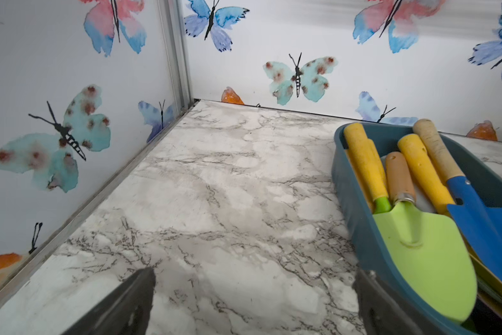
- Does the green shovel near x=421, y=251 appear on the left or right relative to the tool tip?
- The green shovel near x=421, y=251? right.
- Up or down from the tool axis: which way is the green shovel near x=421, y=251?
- Go down.
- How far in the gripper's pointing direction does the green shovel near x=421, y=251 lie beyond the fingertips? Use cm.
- 6.4 centimetres in the pointing direction.
